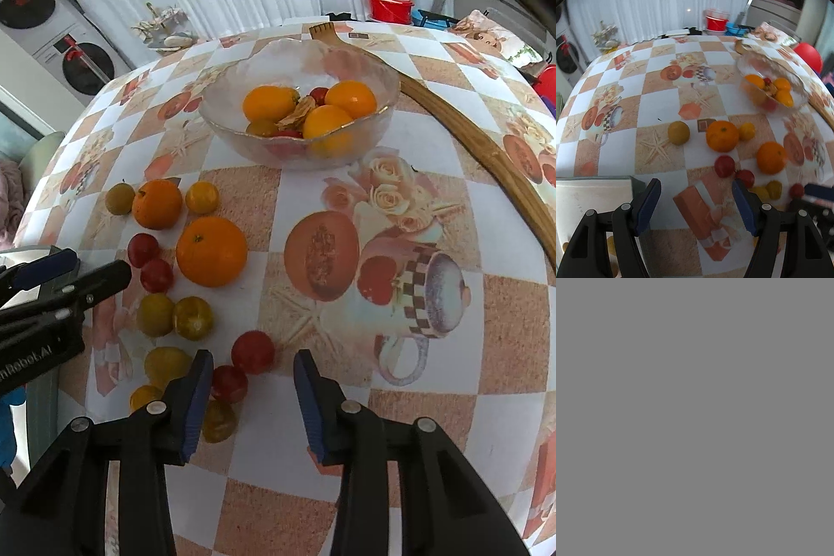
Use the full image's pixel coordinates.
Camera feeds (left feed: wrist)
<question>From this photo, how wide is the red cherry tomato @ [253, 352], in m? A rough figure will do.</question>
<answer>0.02 m wide.</answer>
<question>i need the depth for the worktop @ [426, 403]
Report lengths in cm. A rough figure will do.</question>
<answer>It's 10 cm away.</answer>
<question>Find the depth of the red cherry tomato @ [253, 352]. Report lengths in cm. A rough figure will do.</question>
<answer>Close to 12 cm.</answer>
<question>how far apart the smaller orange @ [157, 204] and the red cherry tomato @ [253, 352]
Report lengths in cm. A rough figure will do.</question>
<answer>Estimated: 11 cm.</answer>
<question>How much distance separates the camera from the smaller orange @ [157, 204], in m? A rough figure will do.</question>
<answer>The depth is 0.16 m.</answer>
